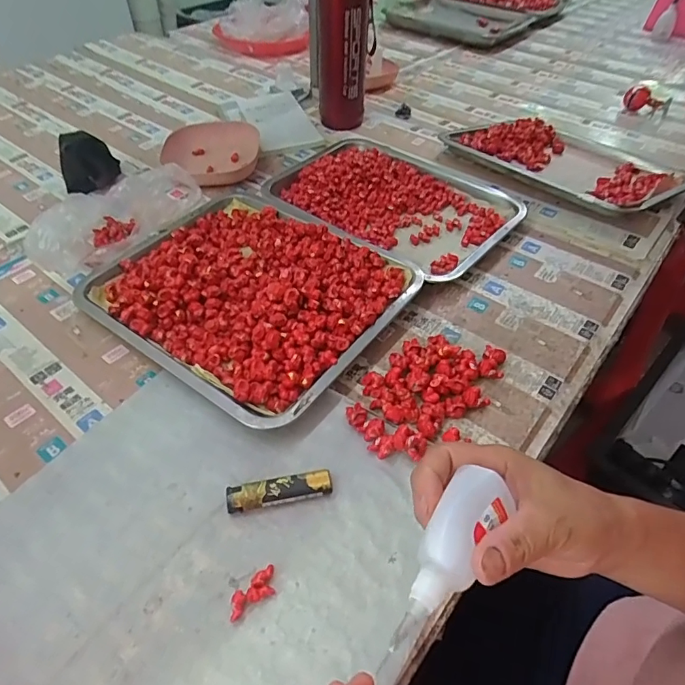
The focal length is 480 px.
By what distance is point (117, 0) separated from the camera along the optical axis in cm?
163.5

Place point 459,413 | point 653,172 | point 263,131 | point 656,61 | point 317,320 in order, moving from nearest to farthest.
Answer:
point 459,413
point 317,320
point 653,172
point 263,131
point 656,61

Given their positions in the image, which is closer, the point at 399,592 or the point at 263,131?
the point at 399,592

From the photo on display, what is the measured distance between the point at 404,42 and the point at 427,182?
76.7 cm

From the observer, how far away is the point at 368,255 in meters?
0.534

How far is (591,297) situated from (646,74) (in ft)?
2.841

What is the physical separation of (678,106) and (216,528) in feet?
3.488

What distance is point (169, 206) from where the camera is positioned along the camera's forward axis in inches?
22.70

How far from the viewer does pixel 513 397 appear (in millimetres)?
438

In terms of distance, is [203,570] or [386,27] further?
[386,27]

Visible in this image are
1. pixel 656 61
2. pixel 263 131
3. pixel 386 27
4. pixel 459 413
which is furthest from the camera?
pixel 386 27

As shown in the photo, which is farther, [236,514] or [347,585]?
[236,514]

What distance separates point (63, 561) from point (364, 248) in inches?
15.62

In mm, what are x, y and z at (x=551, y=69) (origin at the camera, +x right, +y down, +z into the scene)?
(466, -609, 1070)

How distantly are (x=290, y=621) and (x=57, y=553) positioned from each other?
17.6 centimetres

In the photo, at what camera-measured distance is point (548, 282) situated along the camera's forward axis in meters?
0.543

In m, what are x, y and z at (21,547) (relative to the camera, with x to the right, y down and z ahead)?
(-0.232, 0.148, 0.347)

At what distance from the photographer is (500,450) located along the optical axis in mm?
293

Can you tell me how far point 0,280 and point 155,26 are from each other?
6.465 ft

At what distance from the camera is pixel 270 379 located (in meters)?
0.428

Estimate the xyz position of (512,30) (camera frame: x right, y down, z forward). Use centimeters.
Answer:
(40.1, -73.8, 113.3)

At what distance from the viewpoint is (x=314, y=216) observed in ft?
1.959

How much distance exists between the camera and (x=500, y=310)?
51.6 centimetres
